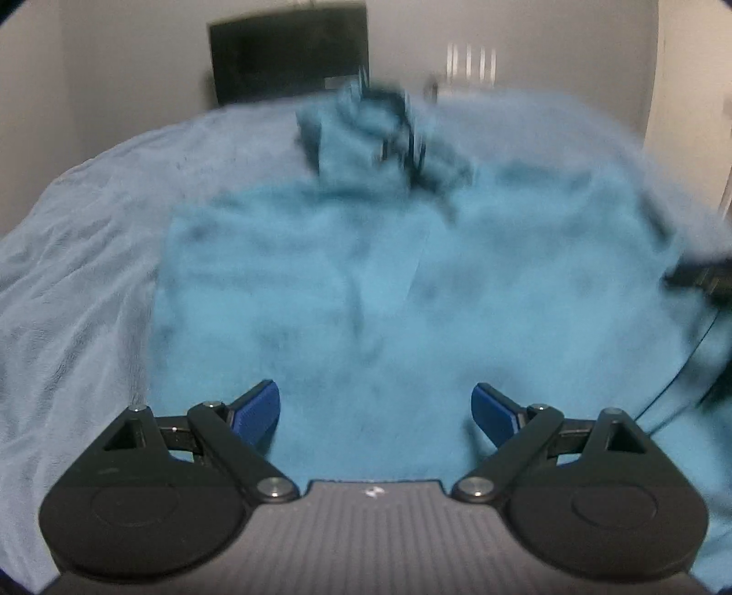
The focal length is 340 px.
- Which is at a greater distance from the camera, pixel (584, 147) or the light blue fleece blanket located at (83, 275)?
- Pixel (584, 147)
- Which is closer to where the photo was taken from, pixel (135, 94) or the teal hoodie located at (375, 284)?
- The teal hoodie located at (375, 284)
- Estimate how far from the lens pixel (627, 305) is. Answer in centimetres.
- Approx. 26.1 centimetres
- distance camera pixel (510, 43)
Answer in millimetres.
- Approx. 1426 millimetres
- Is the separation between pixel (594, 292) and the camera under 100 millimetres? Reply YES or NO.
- NO
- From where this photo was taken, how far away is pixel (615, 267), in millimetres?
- Approx. 298 millimetres
